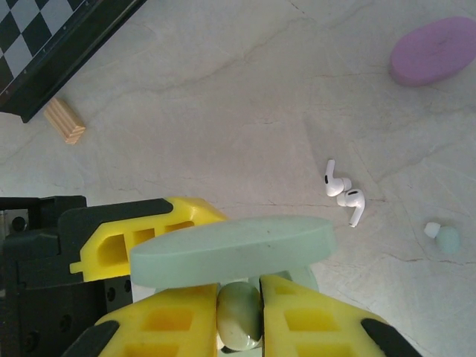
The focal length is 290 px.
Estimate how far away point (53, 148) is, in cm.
39.6
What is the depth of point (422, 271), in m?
0.239
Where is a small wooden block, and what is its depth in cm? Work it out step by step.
Position in the image: (60, 115)
Opposite edges: (55, 128), (73, 113)
Size in pixels = √((73 - 55)² + (128 - 113)²) = 23 px
Real size ≈ 3.1 cm
Depth = focal length × real size / size in pixels = 290 × 3.1 / 23 = 39.1 cm
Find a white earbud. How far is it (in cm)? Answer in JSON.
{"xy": [352, 198], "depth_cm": 24.7}
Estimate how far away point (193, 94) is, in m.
0.320
